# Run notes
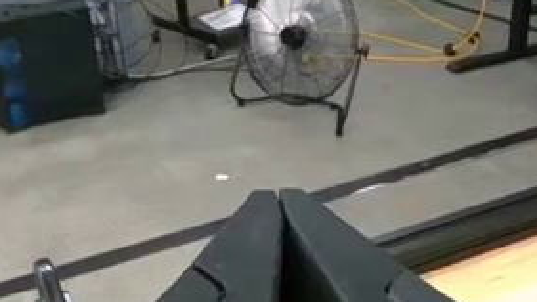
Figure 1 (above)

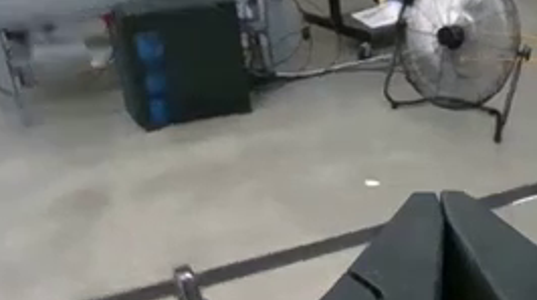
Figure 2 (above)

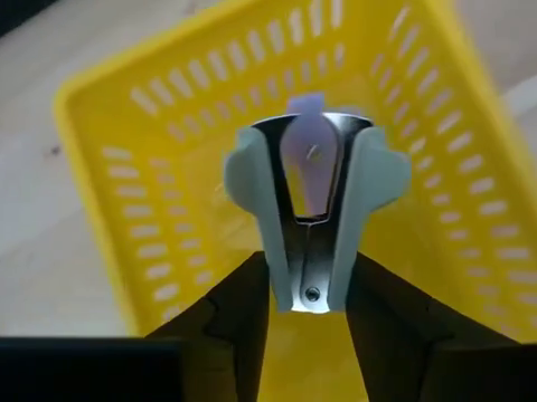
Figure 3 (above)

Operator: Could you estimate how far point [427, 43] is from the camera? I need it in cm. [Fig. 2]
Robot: About 231 centimeters.
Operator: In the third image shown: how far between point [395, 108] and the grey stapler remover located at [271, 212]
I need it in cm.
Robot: About 8 centimeters.
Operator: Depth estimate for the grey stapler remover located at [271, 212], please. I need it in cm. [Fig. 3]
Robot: About 9 centimeters.
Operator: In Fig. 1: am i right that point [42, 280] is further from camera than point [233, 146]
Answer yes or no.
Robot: No.
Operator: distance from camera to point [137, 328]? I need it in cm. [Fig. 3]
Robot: About 10 centimeters.
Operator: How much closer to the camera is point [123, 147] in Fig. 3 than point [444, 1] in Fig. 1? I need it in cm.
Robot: 366 centimeters.
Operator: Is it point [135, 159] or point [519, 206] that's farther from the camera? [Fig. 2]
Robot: Point [135, 159].
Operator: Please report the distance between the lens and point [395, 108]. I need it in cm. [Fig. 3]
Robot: About 14 centimeters.
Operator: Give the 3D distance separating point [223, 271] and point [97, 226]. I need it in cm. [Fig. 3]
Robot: About 6 centimeters.
